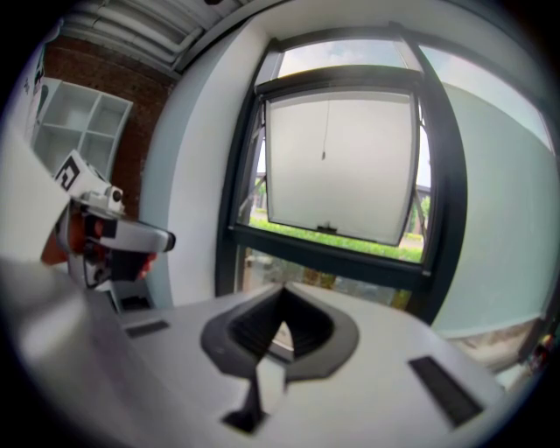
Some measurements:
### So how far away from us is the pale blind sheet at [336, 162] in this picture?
About 24.6 in from the camera.

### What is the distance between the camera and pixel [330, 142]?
Close to 23.8 in.

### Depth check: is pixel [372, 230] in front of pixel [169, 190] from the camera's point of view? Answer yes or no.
No.

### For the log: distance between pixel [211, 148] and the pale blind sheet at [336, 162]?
Roughly 24.1 in.

